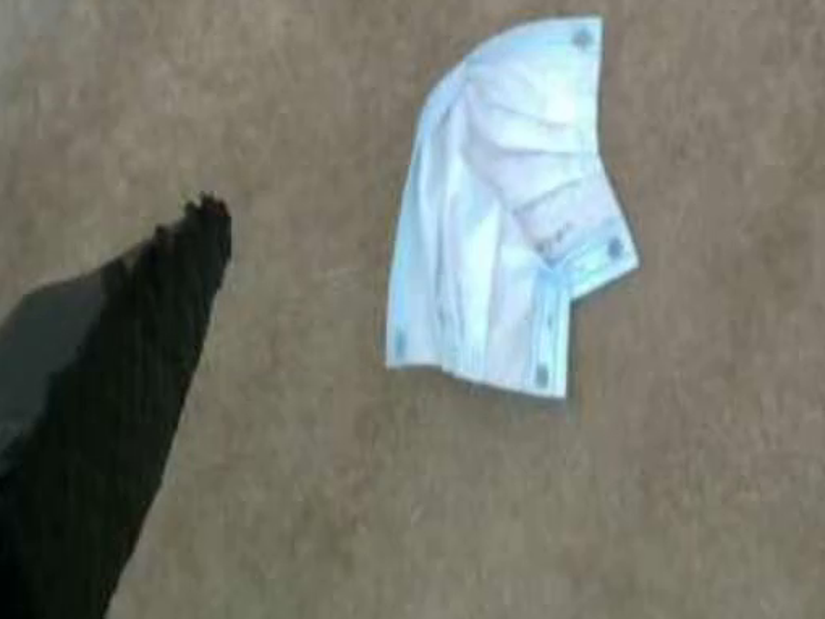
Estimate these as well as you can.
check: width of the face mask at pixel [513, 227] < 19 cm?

yes

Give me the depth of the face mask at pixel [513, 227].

Estimated at 32.7 cm.

